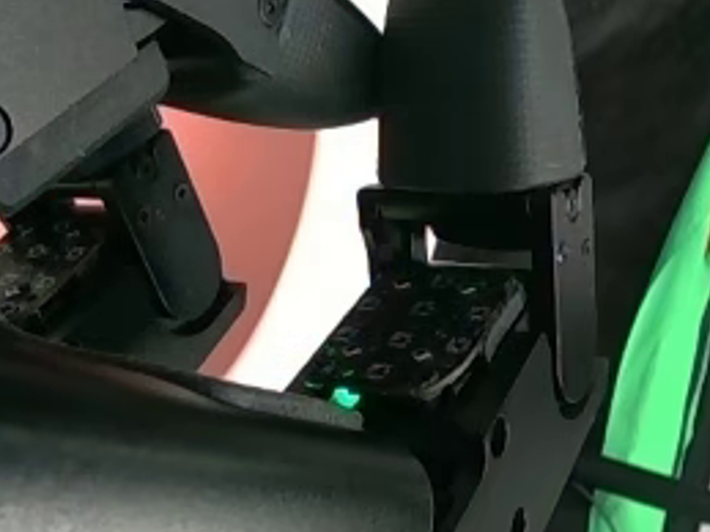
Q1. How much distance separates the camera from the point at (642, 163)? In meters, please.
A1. ~0.940 meters

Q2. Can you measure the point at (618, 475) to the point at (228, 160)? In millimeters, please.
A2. ~583 millimeters

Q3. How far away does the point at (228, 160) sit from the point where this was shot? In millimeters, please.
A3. ~296 millimeters

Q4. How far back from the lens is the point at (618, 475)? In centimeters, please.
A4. ~80.0 centimeters

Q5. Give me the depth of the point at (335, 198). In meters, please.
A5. ~0.445 meters

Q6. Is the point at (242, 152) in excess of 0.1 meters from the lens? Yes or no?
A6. Yes

